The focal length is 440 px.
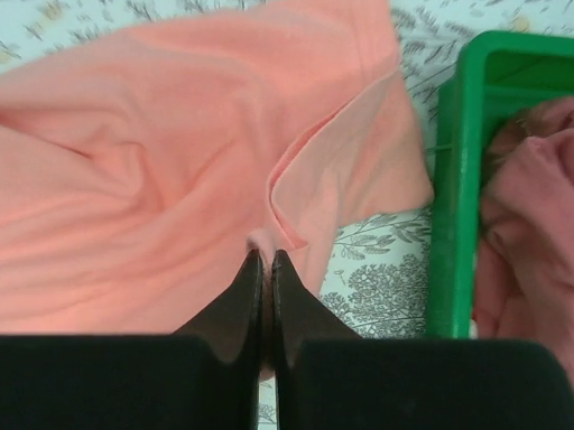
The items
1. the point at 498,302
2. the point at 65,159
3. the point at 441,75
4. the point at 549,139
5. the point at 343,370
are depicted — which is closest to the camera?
the point at 343,370

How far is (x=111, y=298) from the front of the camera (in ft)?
0.86

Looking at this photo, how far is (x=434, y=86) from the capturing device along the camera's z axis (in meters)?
0.30

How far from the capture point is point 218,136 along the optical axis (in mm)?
260

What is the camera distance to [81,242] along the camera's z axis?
0.26 meters

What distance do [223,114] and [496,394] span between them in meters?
0.24

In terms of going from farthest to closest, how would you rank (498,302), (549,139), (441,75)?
(441,75) → (498,302) → (549,139)

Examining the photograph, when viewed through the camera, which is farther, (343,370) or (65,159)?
(65,159)

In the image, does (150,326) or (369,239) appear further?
(369,239)

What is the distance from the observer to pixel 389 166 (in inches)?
10.67

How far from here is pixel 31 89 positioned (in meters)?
0.25

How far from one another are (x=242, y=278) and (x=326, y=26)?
0.650 feet

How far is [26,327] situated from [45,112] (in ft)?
0.43

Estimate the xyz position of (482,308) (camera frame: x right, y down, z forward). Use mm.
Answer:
(123, 59, 281)

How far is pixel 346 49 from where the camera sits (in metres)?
0.26

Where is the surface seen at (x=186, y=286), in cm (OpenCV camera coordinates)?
(-5.9, 4.2, 25.9)

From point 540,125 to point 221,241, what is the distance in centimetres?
20.0

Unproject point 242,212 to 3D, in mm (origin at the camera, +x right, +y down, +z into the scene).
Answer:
(-26, -2, 257)

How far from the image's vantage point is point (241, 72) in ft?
0.84

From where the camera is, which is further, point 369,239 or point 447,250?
point 369,239

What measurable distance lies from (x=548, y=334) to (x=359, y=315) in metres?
0.12

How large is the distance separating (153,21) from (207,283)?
0.16 metres

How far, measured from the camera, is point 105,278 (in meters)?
0.26
